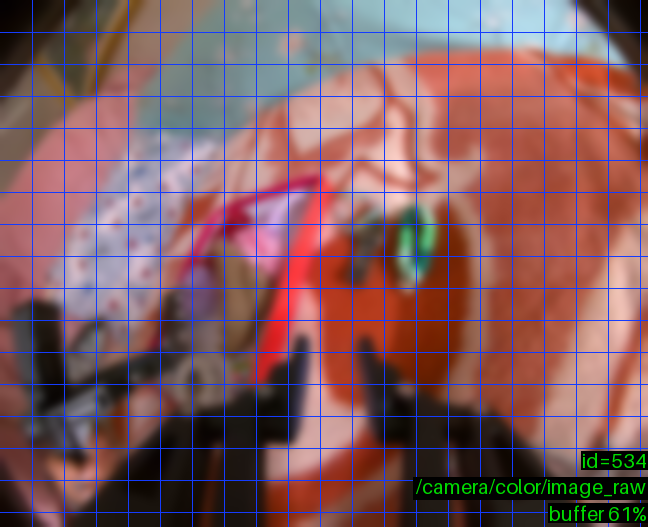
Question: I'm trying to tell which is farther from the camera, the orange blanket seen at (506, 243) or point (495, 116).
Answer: point (495, 116)

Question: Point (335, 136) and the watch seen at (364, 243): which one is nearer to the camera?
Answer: the watch seen at (364, 243)

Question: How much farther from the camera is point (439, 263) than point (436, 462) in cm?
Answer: 14.2 centimeters

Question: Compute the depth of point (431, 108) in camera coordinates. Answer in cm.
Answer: 26.5 centimeters

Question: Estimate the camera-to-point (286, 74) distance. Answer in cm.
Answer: 36.0 centimeters

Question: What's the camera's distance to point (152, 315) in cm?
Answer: 37.8 centimeters

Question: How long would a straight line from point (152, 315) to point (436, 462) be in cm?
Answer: 48.8 centimeters

